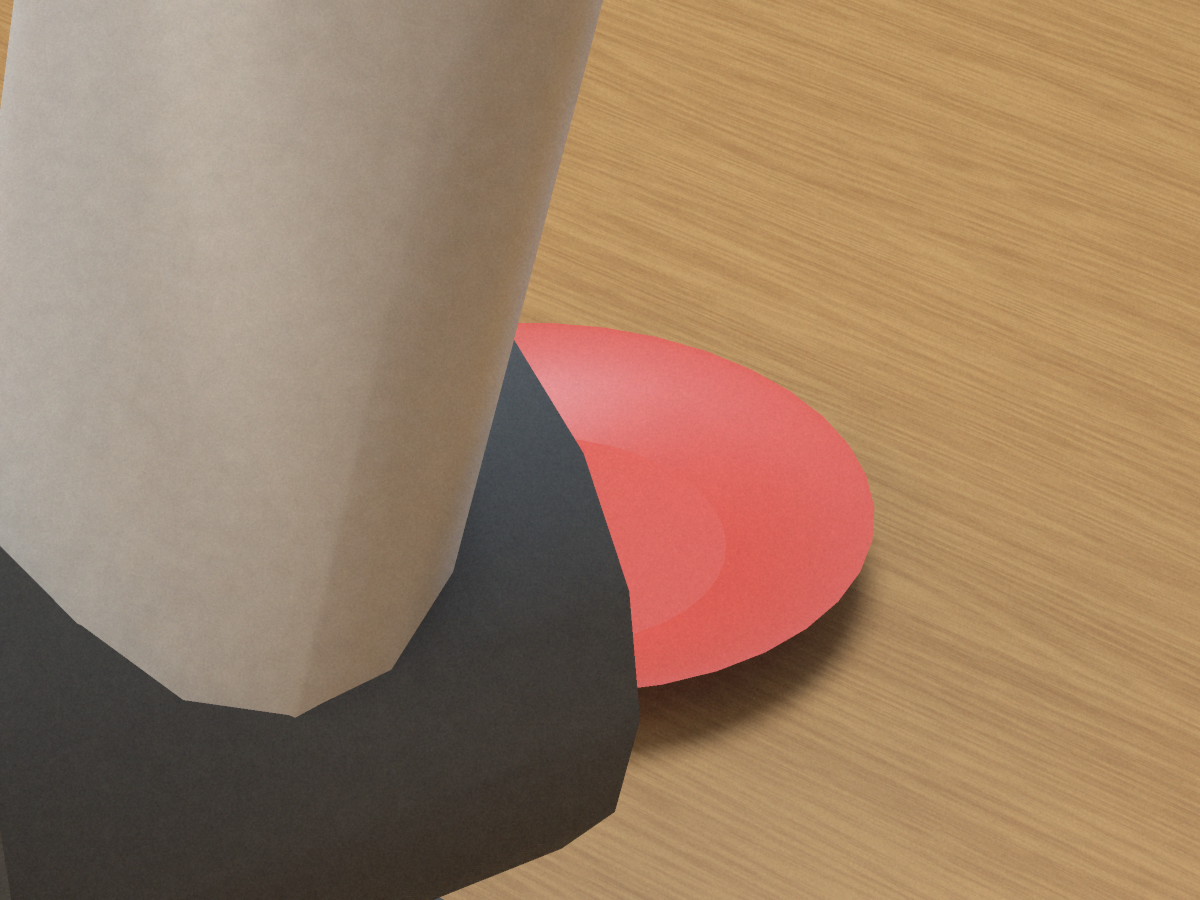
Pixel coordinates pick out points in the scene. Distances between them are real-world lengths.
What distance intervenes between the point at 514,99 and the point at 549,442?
0.381 feet

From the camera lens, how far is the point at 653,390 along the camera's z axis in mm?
931

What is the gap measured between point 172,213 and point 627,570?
36.1 centimetres

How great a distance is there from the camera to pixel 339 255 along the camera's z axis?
1.758 feet

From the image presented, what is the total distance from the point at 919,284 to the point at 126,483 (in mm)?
454

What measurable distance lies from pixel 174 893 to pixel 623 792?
231 millimetres

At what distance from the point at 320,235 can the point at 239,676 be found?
9.1 cm

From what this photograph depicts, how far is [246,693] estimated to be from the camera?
0.601 metres

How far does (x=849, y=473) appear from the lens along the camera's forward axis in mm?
900

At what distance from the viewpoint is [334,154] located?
0.522m

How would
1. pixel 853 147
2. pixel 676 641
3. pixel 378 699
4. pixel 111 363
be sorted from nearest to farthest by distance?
pixel 111 363, pixel 378 699, pixel 676 641, pixel 853 147

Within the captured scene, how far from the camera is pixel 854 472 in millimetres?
900

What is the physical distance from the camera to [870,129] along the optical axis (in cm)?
106.3

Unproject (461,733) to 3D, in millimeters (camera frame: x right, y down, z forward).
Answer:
(-21, 44, 627)

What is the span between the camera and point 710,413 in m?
0.924

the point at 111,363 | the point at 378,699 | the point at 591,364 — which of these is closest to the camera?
the point at 111,363

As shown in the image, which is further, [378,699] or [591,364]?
[591,364]

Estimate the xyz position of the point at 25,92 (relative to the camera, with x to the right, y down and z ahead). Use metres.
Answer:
(-0.077, -0.048, 0.545)

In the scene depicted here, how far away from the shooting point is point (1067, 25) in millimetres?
1117

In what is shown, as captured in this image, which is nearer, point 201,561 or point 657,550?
point 201,561

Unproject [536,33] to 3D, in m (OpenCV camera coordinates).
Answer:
(-0.008, -0.053, 0.522)

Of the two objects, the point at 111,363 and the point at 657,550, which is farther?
the point at 657,550
